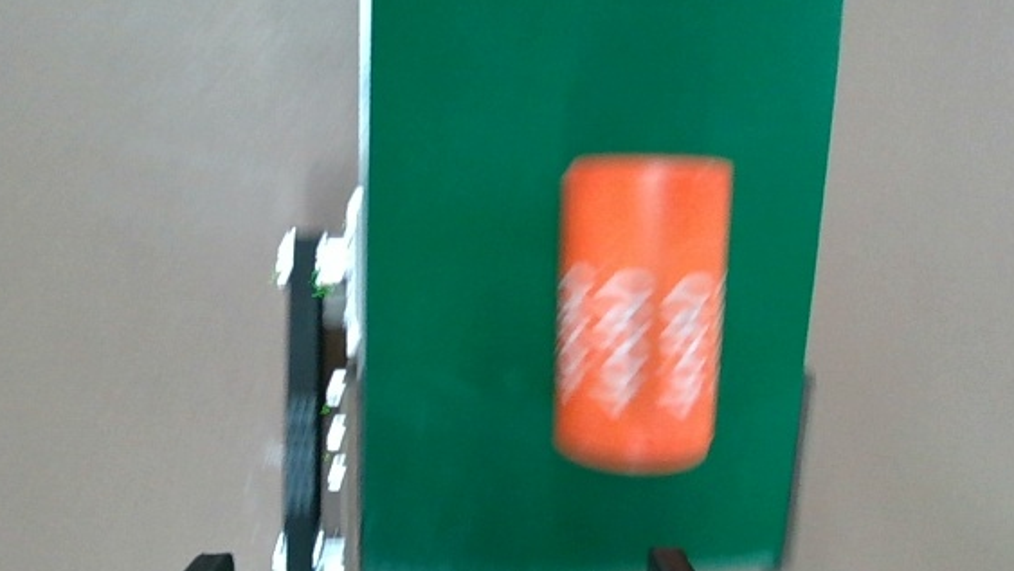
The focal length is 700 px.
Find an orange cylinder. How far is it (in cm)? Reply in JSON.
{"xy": [642, 215], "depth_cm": 18.9}
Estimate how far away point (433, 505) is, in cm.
22.8
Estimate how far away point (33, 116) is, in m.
0.252
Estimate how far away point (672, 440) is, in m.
0.199
